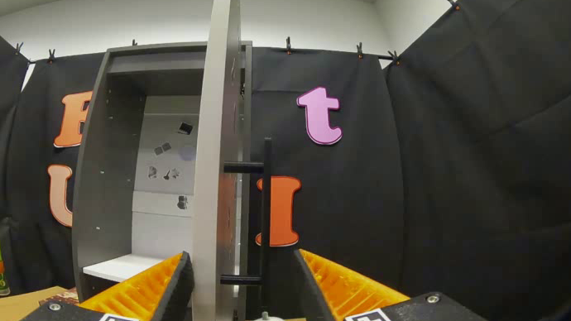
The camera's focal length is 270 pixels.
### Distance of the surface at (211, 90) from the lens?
approximately 12.4 centimeters

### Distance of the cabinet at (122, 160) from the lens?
approximately 35.1 centimeters

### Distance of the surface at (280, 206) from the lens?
approximately 58.3 centimeters

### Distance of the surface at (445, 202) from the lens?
approximately 55.1 centimeters

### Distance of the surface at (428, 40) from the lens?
approximately 61.3 centimeters

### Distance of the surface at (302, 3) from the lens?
approximately 154.0 centimeters

